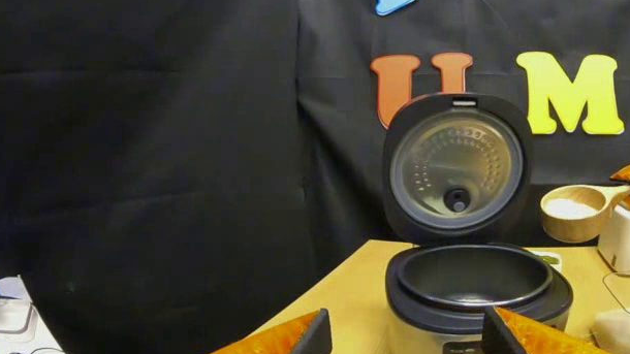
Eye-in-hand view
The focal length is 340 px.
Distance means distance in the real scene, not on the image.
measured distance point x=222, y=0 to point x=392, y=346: 105.5 cm
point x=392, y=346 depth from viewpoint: 34.4 cm
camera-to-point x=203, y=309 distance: 84.9 cm
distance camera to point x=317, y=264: 114.6 cm
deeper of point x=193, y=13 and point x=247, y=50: Point x=247, y=50
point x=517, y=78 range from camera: 82.0 cm
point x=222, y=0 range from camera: 85.5 cm
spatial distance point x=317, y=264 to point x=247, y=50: 84.2 cm
